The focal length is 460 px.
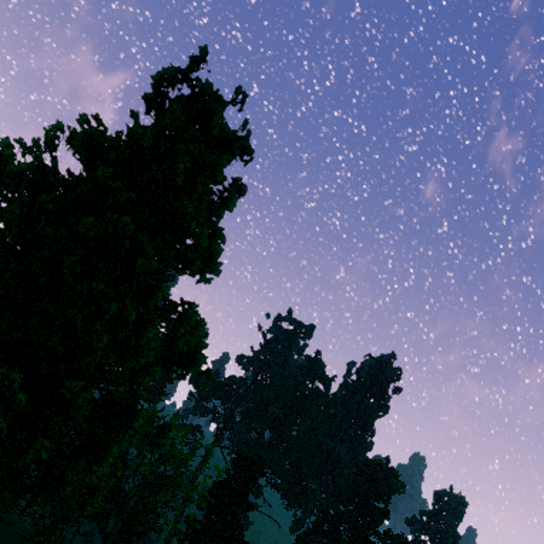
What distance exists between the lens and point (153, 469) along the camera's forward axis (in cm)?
4766

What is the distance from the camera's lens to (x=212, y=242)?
55.1 feet

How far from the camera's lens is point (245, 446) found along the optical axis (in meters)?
75.3

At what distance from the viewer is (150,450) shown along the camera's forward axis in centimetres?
4773

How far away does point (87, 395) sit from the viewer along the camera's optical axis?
1099 centimetres

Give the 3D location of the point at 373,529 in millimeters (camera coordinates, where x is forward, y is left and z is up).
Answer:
(66566, -13657, -36455)

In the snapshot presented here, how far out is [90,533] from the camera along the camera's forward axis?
70.7 meters

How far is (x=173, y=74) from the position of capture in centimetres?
1738

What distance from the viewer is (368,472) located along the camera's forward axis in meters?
70.4

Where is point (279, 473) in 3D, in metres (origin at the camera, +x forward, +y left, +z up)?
(76.31, -0.55, -33.63)

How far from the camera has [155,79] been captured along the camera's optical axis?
17205 mm

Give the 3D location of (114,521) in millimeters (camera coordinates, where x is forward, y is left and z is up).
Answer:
(45642, 16866, -26305)

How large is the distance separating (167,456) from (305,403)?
33790mm
